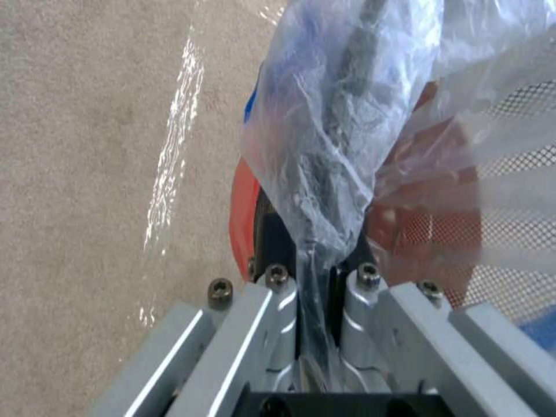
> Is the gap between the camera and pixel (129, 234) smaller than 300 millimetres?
No
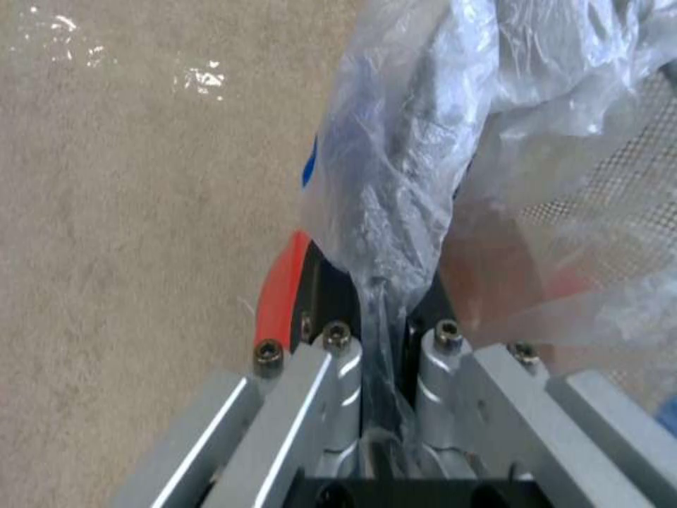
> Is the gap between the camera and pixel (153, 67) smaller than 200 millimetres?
No
